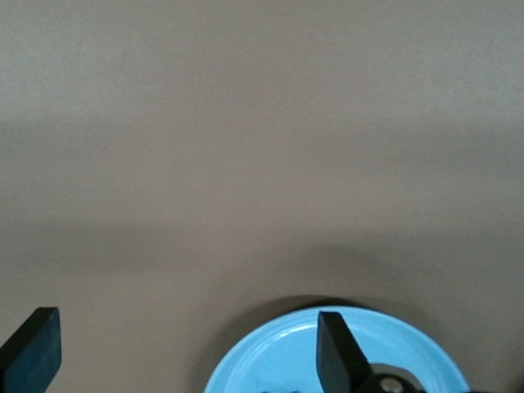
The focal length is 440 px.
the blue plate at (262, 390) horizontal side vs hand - right
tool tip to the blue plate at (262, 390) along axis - 16.3cm
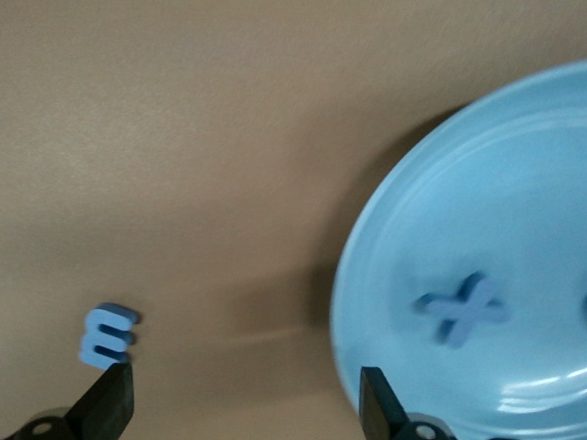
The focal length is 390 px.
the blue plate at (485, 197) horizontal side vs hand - right
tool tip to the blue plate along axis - 1.1cm
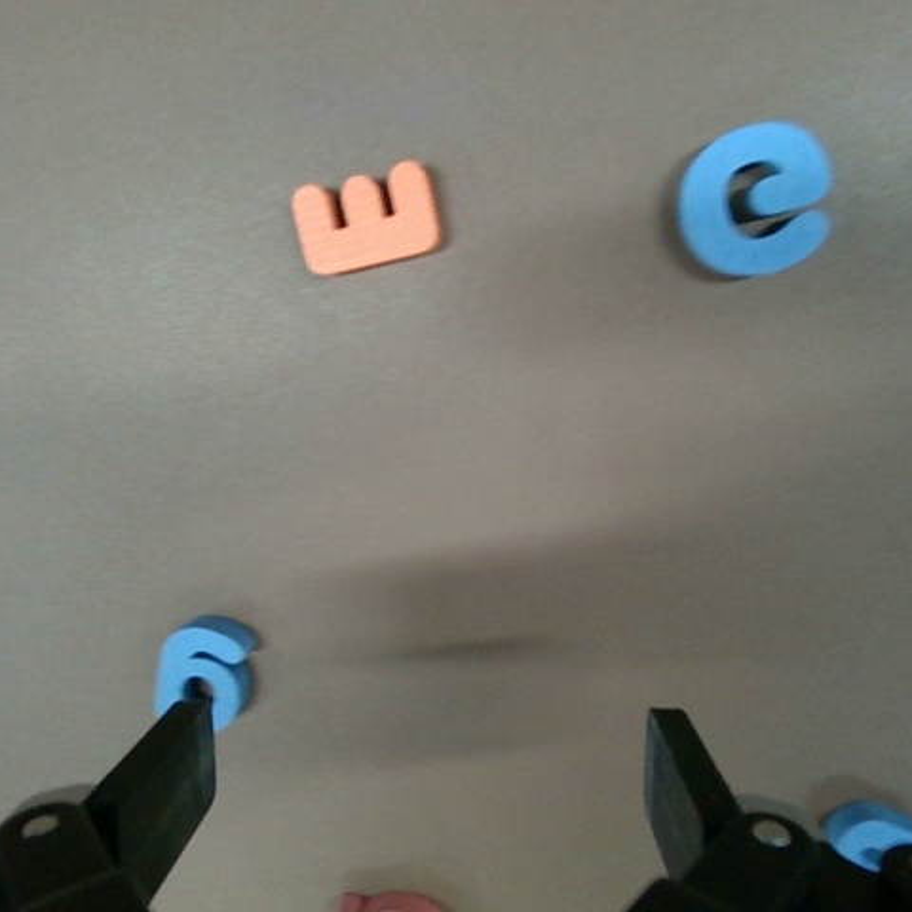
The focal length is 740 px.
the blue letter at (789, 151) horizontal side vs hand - right
